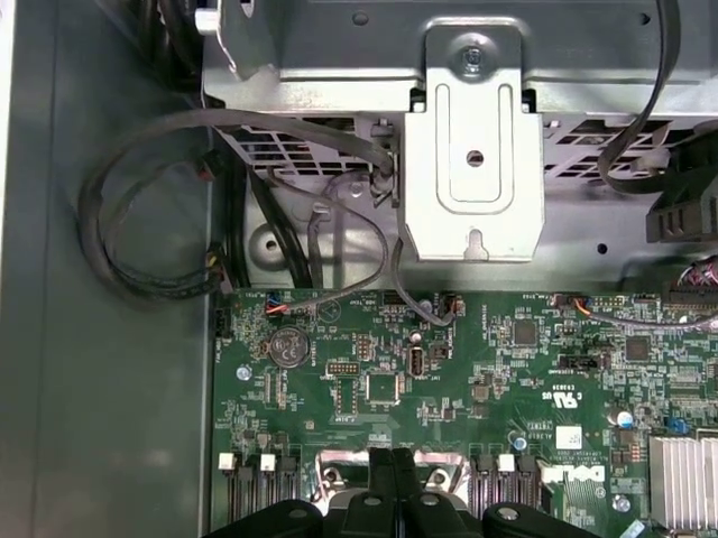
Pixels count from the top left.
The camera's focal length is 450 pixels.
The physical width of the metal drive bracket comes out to 0.05 meters.
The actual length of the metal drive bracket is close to 0.08 meters.
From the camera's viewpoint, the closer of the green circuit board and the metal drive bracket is the metal drive bracket.
